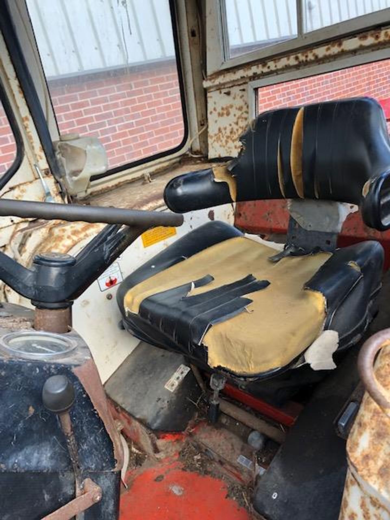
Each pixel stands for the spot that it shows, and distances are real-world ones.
<question>Let me check the distance from point <206, 322> to point <84, 408>.</question>
<answer>0.328 metres</answer>
<question>Tell me the distance from the camera to point <23, 7>.</question>
<answer>1.321 metres</answer>
<question>How far away does the yellow foam padding near <266, 313> sit from the point where this was shot?</question>
<answer>1.137 metres</answer>
<question>Determine the distance from the black armrest near <195, 192> to the control lever near <62, 408>.</question>
<answer>0.659 metres</answer>
